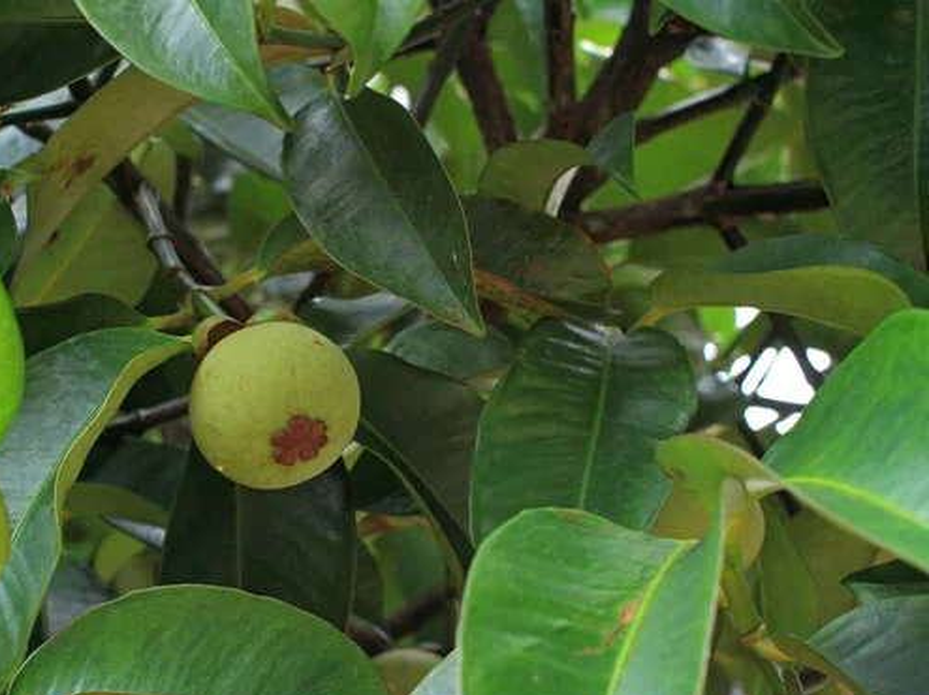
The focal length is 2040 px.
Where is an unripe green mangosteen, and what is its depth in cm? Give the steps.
Pixel: (273, 404)
Edges: (196, 442), (352, 367)
Size in pixels = √((352 − 196)² + (442 − 367)²) = 173 px
Real size ≈ 5.7 cm
Distance = focal length × real size / size in pixels = 2040 × 5.7 / 173 = 67.2 cm
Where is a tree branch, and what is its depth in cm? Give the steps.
Pixel: (700, 209)
Edges: (566, 220), (824, 192)
Size in pixels = √((824 − 566)² + (220 − 192)²) = 260 px
Real size ≈ 11.6 cm
Distance = focal length × real size / size in pixels = 2040 × 11.6 / 260 = 91.0 cm
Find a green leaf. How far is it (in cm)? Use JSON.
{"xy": [40, 494], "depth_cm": 62.3}
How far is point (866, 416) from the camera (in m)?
0.544
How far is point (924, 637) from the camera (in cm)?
62.1
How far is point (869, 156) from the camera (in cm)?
69.9
